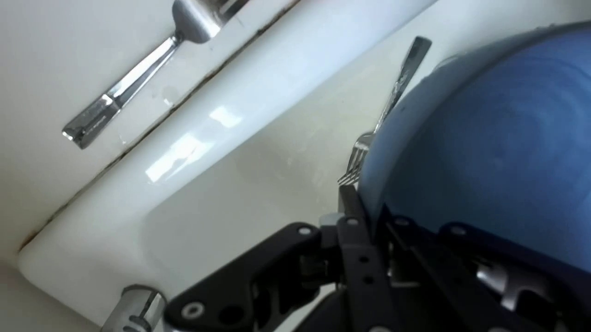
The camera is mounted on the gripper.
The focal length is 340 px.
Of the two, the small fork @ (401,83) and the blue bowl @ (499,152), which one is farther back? the small fork
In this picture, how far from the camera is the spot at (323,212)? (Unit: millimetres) 496 millimetres
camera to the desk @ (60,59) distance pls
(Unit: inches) 8.6 inches
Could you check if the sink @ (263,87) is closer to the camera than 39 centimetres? yep
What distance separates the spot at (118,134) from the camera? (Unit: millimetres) 247 millimetres
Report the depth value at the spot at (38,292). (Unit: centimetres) 34.8 centimetres
